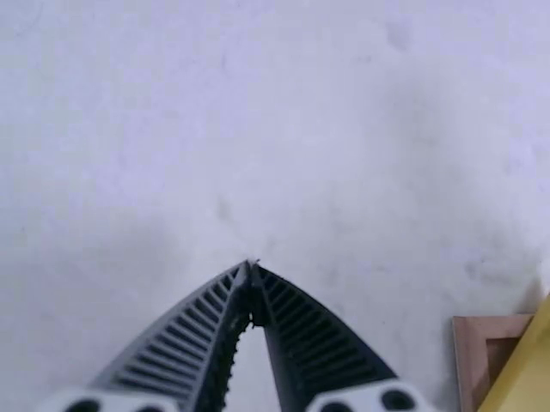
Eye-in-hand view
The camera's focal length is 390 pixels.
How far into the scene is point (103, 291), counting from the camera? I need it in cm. 14.4 centimetres
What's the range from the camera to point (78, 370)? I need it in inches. 5.4 inches
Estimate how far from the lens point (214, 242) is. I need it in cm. 15.8 centimetres
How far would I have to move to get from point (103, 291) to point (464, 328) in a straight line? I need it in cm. 14.8 centimetres
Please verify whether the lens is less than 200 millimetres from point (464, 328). yep
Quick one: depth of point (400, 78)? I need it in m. 0.197 metres
